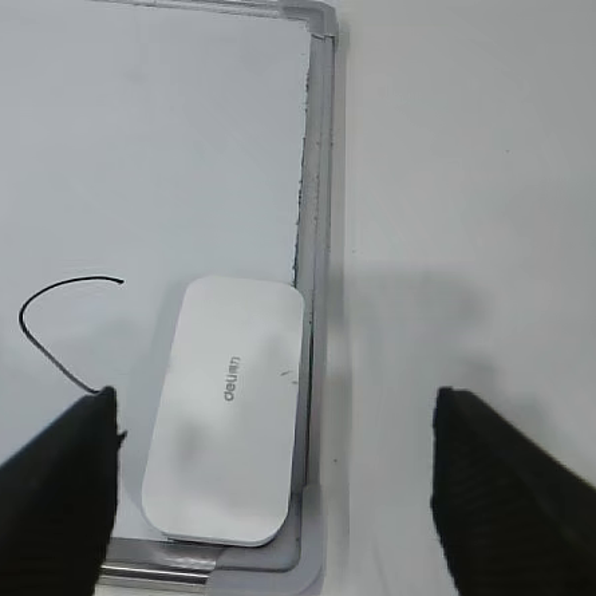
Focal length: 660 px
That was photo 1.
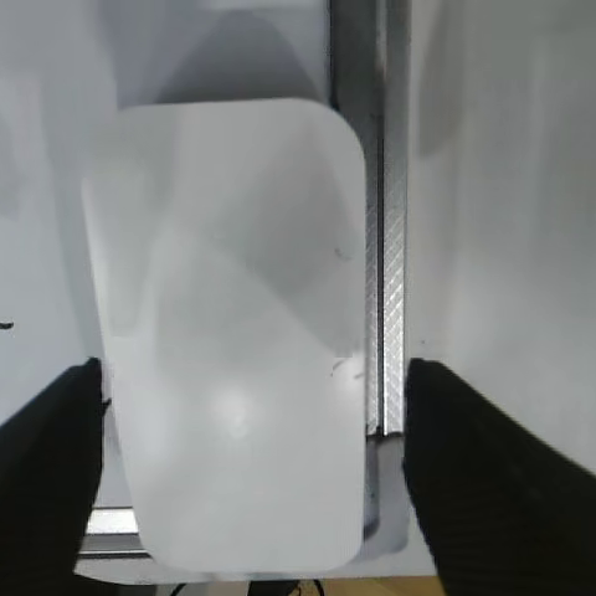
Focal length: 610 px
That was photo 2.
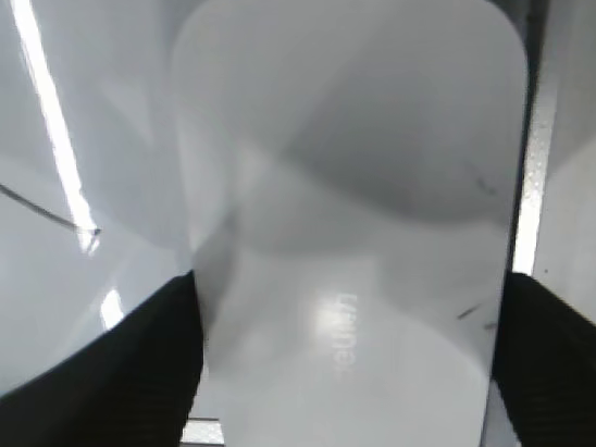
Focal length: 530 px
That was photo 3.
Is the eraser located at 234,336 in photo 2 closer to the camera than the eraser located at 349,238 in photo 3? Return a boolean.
false
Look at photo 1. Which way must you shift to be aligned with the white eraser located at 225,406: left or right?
left
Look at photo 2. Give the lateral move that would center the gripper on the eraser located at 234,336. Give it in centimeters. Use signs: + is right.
-0.3
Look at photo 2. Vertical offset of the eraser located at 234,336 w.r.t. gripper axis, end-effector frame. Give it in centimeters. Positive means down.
-0.4
